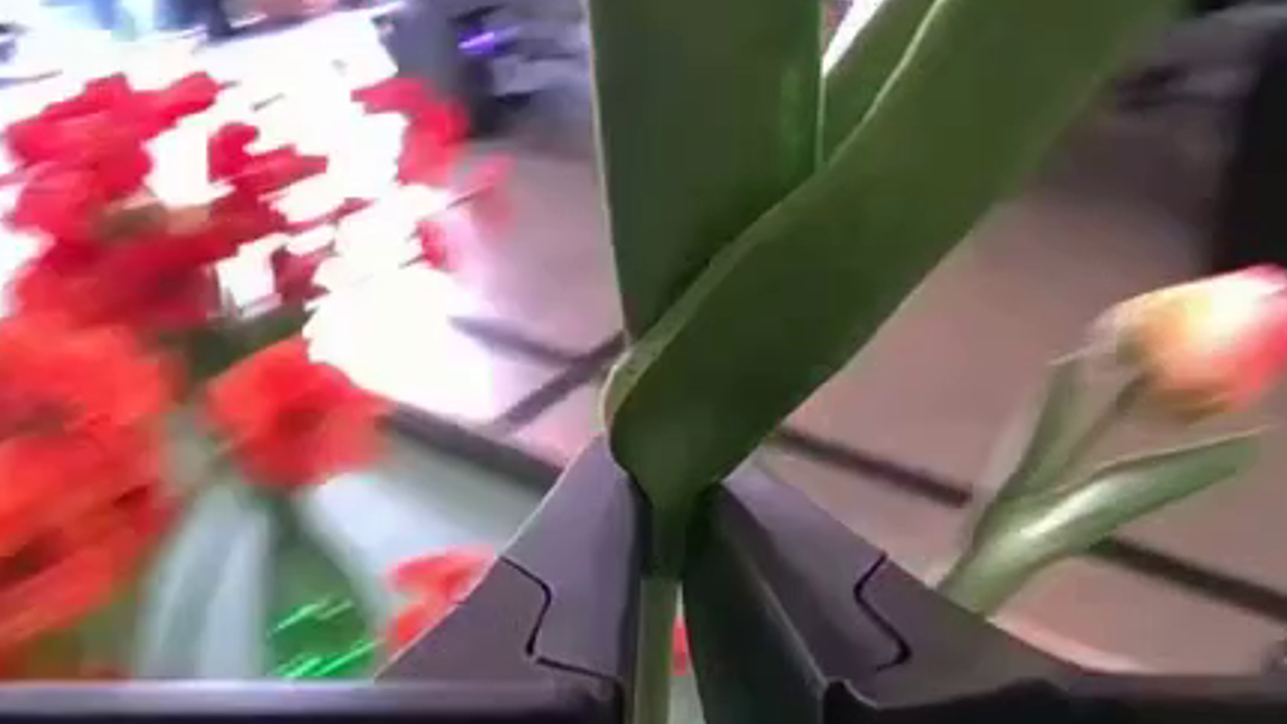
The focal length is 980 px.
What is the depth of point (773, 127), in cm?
8.9
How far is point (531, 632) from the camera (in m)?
0.06
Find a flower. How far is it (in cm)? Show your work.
Position in the image: (294, 414)
Edge pixels: (235, 451), (352, 383)
Apparent size = sqrt((352 - 235)**2 + (451 - 383)**2) = 135 px
True size ~ 3.1 cm
Depth = focal length * true size / apparent size = 980 * 3.1 / 135 = 22.5 cm
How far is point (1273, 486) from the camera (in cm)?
176.7
